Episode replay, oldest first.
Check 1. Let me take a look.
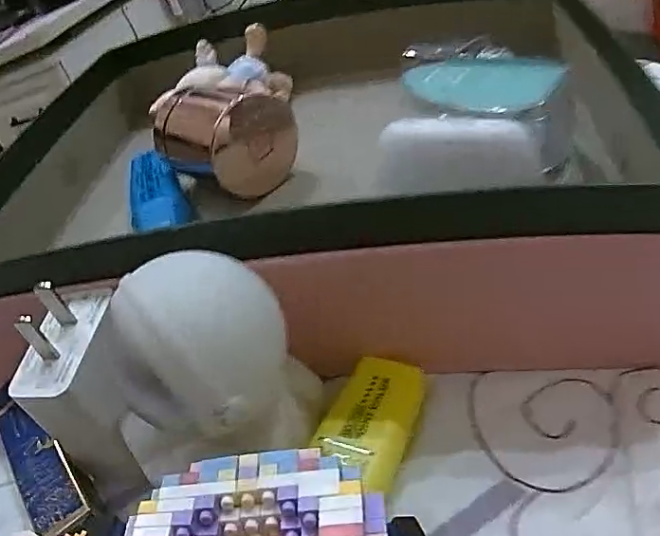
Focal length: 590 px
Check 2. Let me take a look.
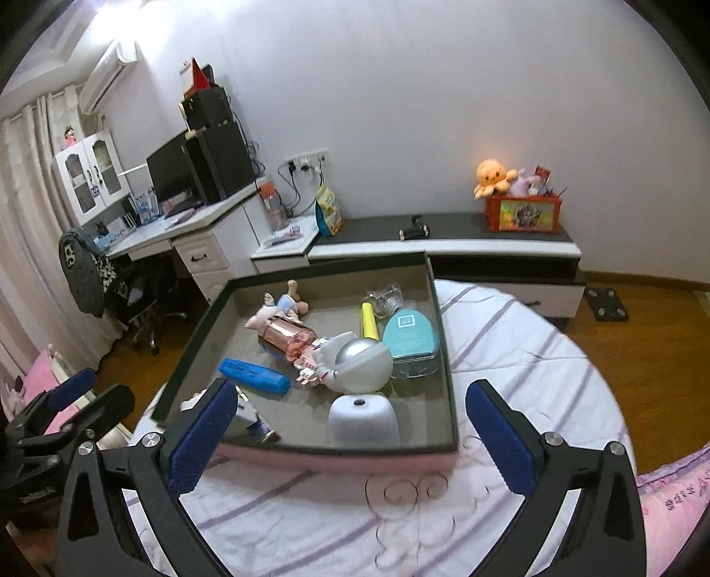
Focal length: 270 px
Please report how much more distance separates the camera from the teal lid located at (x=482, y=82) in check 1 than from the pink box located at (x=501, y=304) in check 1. 0.071 meters
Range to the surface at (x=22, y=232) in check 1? 0.259 meters
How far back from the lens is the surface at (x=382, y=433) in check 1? 0.143 meters
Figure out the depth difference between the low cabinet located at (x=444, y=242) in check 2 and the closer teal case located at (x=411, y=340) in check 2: 0.767 meters
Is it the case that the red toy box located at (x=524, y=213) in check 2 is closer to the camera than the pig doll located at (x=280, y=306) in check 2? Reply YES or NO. NO
